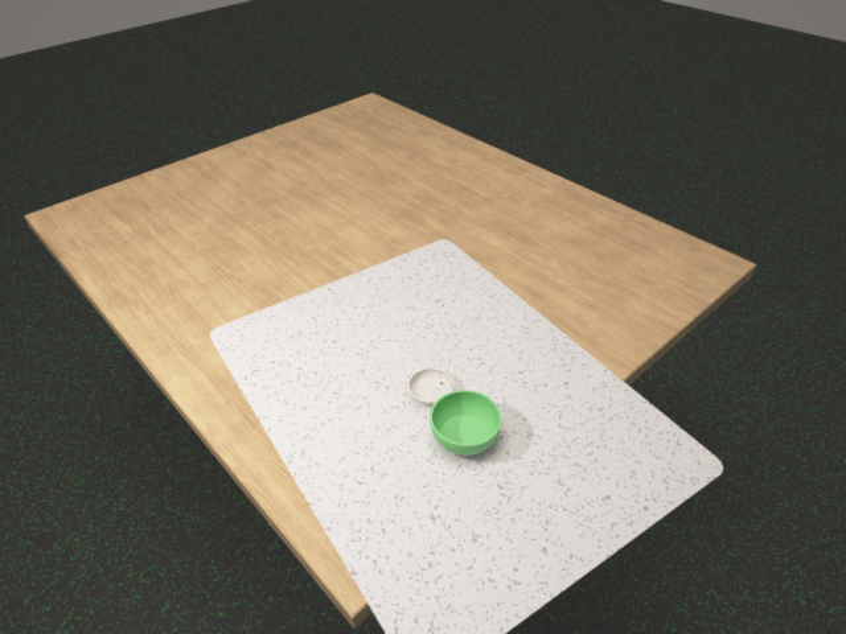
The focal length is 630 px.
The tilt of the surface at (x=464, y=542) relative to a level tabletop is 0°.
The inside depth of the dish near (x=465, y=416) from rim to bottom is 0.03 m.
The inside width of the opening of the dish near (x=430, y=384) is 0.06 m.
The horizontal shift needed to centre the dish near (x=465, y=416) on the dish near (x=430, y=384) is 0.08 m.
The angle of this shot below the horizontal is 41°.
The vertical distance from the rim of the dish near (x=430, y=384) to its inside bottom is 0.01 m.
